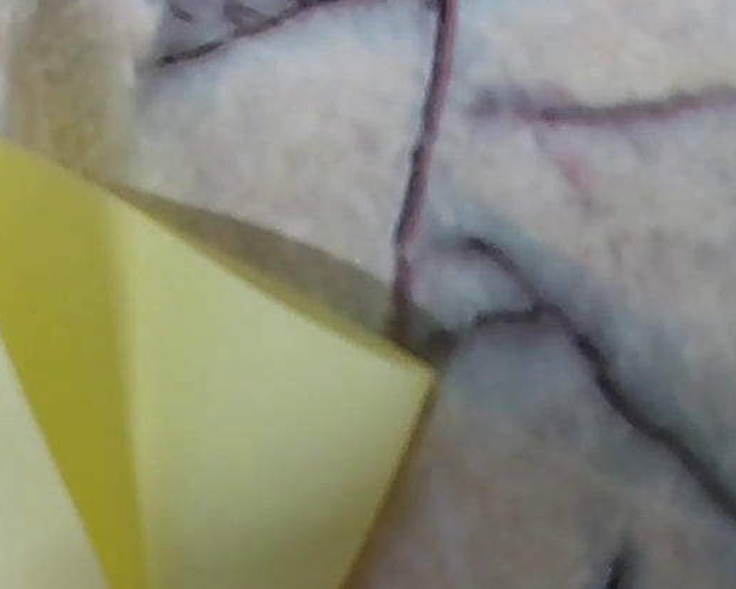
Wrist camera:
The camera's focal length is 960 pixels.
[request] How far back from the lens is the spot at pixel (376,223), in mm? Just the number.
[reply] 81
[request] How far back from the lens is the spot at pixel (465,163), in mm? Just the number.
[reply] 77
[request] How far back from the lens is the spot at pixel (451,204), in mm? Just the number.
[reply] 78
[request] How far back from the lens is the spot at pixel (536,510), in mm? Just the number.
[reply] 73
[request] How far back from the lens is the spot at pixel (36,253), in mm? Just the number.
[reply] 98
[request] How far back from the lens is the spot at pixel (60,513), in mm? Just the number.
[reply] 95
